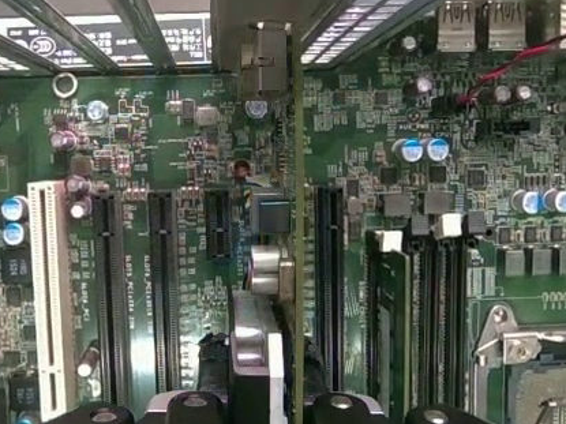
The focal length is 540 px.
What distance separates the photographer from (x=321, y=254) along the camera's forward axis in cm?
20.1

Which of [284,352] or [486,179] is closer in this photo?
[284,352]

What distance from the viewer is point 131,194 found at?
0.194 meters

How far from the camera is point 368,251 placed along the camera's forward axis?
20.7 cm

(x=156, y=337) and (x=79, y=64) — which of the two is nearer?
(x=79, y=64)

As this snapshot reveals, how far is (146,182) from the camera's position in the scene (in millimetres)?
194

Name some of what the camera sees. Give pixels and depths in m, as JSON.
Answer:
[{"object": "gpu", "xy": [295, 269], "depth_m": 0.125}]

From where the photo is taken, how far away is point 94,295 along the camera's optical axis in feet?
0.644

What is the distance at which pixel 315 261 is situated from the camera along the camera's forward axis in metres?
0.203

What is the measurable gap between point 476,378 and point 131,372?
0.437 feet

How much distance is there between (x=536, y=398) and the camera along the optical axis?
0.221 metres

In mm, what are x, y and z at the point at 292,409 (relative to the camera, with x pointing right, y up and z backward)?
(2, -43, -118)

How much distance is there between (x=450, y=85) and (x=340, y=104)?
42 millimetres

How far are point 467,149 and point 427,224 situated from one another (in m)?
0.038

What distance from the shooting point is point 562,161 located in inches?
8.40

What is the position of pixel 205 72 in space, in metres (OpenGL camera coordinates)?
(-0.028, 0.051, -0.192)

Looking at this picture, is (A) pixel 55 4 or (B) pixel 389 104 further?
(B) pixel 389 104

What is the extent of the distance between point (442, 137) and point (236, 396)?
135 mm
